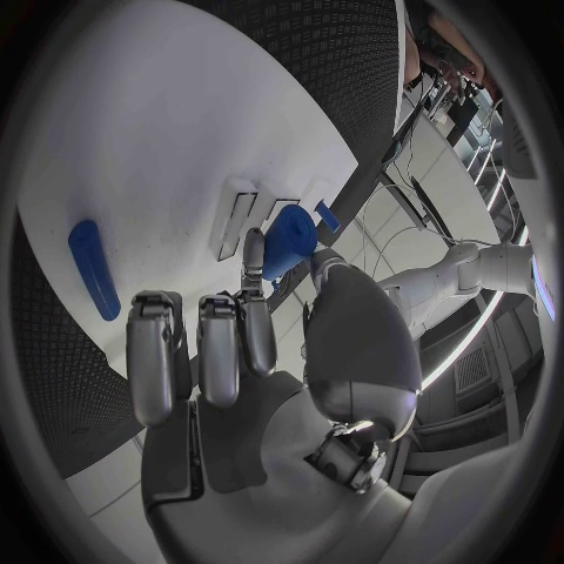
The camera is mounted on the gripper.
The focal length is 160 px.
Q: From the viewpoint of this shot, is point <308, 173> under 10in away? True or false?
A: true
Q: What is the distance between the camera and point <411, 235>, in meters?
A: 1.247m
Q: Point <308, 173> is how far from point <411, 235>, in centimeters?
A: 174.7cm
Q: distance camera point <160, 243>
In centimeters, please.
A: 7.9cm
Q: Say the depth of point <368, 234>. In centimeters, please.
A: 159.3cm
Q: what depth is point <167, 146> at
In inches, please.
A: 1.9in
